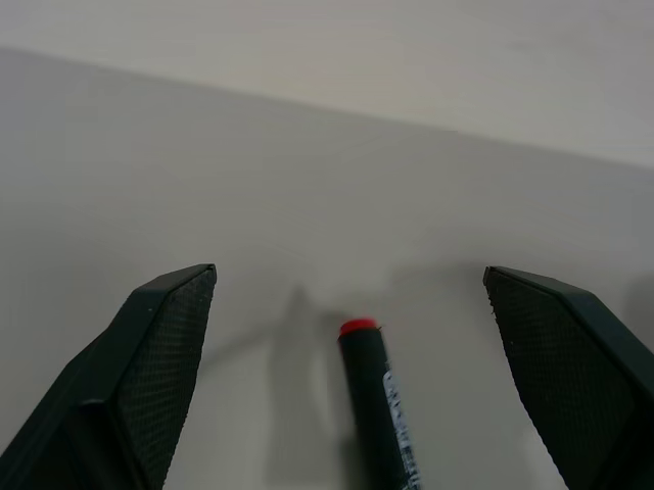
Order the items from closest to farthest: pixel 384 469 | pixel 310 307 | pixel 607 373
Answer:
pixel 607 373 → pixel 384 469 → pixel 310 307

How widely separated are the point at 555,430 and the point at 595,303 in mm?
24

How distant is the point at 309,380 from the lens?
152mm

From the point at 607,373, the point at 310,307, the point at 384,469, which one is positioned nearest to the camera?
the point at 607,373

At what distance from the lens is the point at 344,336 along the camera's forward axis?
155 mm

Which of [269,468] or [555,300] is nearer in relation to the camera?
[555,300]

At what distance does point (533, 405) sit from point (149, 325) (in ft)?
0.244

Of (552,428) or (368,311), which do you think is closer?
(552,428)

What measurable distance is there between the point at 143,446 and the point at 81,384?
0.015 meters

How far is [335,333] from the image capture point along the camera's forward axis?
0.163 m

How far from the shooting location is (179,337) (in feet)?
0.255

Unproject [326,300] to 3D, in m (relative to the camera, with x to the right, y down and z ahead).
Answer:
(0.001, 0.023, 0.171)

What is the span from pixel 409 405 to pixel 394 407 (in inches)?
0.44

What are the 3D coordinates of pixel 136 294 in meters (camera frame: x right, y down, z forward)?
(-0.034, 0.009, 0.073)

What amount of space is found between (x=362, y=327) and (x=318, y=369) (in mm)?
23

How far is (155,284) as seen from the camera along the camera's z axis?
79mm

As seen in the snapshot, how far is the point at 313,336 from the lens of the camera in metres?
0.162

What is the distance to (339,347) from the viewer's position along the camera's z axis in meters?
0.157

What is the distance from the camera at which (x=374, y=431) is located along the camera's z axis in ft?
0.447

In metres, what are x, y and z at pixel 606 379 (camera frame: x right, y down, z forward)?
(0.044, 0.021, 0.061)

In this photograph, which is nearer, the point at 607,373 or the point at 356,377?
the point at 607,373

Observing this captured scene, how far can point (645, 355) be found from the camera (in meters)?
0.061

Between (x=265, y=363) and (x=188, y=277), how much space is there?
0.252ft
